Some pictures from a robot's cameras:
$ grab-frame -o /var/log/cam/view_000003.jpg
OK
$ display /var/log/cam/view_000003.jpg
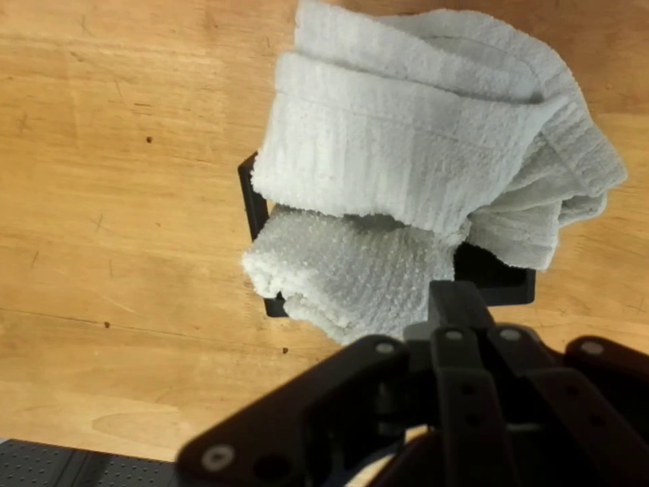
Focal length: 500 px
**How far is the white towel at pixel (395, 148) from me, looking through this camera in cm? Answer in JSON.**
{"answer_cm": 19.8}

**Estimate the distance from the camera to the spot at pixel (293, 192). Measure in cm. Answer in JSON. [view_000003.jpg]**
{"answer_cm": 21.5}

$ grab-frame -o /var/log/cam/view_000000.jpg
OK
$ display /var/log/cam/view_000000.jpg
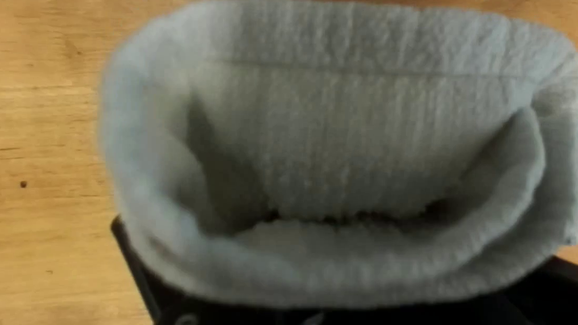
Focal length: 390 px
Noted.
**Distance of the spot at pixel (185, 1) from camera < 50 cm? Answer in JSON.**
{"answer": true}

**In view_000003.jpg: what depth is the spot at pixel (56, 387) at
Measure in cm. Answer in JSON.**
{"answer_cm": 48.0}

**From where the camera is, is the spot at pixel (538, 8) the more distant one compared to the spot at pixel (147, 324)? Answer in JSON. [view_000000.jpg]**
{"answer": false}

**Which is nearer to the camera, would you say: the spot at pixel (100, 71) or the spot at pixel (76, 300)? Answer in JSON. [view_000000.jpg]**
{"answer": "spot at pixel (100, 71)"}

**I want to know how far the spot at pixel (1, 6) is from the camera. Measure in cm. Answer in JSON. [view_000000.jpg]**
{"answer_cm": 22.4}

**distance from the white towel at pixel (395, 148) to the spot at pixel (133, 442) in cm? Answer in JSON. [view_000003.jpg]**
{"answer_cm": 43.2}

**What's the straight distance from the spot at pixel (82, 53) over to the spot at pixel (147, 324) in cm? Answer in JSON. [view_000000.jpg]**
{"answer_cm": 19.9}

